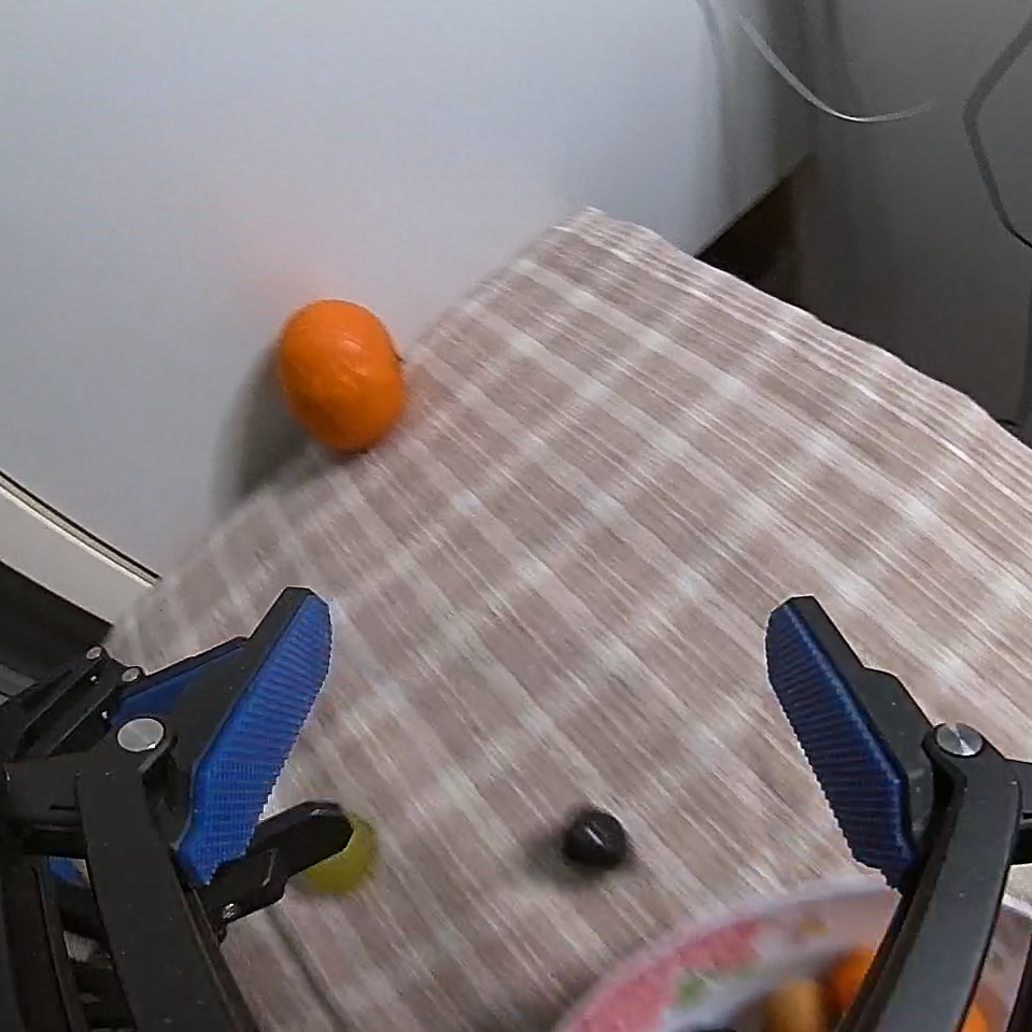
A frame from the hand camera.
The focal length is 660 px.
At a constant speed, which of the near-black grape located at (594, 839) or the orange mandarin located at (338, 373) would the camera reach sooner if heading straight for it?
A: the near-black grape
B: the orange mandarin
A: the near-black grape
A person stands opposite the camera, facing it. Is 'reach right from the orange mandarin located at (338, 373)' the right advice for getting the near-black grape located at (594, 839)?
A: no
B: yes
A: no
Is it wrong to say that the near-black grape located at (594, 839) sits right of the orange mandarin located at (338, 373) from the camera's point of view?
A: yes
B: no
B: no
If the photo is cropped starting at the upper edge, would the near-black grape located at (594, 839) be removed before the orange mandarin located at (338, 373)?
A: no
B: yes
A: no
